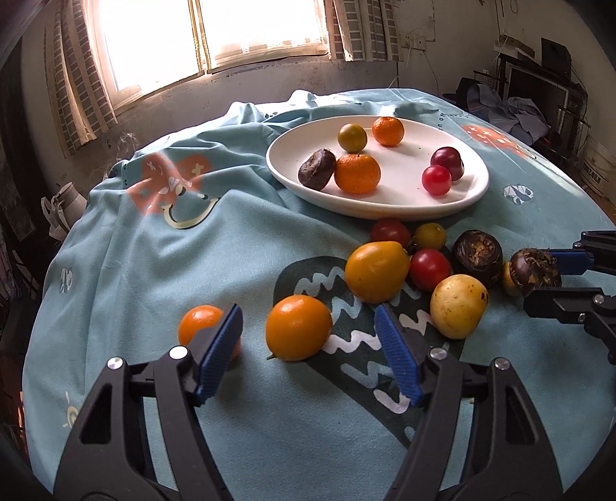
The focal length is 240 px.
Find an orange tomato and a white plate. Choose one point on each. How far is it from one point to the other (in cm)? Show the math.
Orange tomato: pixel (298, 326), depth ≈ 11.7 cm
White plate: pixel (400, 197), depth ≈ 21.2 cm
Offset in the image plane ≈ 12.8 cm
Depth offset = 21.2 - 11.7 = 9.5 cm
Distance = √(offset in the image plane² + depth offset²) = √(12.8² + 9.5²) = 15.9 cm
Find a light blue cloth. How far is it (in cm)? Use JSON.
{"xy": [322, 428], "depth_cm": 9.7}
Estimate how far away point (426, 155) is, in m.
0.277
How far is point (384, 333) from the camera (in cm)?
10.1
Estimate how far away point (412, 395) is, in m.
0.062
